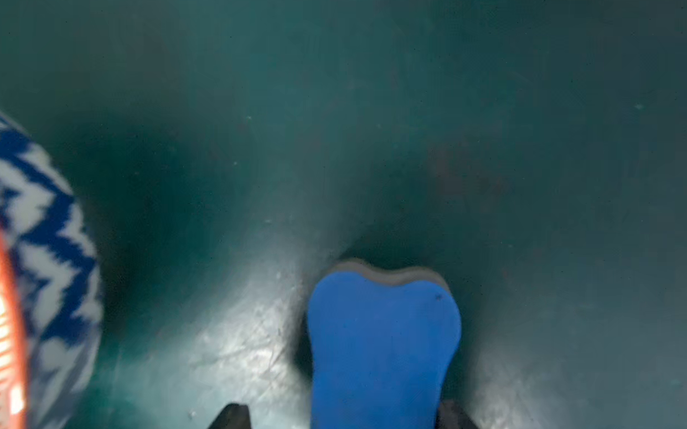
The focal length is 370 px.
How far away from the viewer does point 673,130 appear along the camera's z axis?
10.4cm

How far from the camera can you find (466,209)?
110mm

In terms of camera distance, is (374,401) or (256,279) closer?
(374,401)

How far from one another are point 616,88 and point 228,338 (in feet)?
0.431

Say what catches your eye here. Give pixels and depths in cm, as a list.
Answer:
- bench (595, 152): 10.6 cm

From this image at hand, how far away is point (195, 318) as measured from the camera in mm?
119

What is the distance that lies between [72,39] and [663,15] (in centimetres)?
17.1

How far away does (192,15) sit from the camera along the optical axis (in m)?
0.113

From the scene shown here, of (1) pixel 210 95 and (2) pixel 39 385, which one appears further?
(1) pixel 210 95

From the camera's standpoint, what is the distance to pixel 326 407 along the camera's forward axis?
0.296 feet

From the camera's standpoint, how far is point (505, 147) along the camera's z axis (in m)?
0.107

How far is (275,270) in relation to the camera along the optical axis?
11.6 cm

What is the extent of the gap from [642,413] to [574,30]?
4.03 inches

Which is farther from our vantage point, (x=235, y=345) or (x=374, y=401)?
(x=235, y=345)

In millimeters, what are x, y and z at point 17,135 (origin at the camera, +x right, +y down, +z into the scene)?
(-71, -16, 77)

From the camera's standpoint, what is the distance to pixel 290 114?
112mm

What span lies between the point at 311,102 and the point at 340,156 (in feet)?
0.056

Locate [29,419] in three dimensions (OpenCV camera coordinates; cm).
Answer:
(-5.7, 3.5, 6.4)
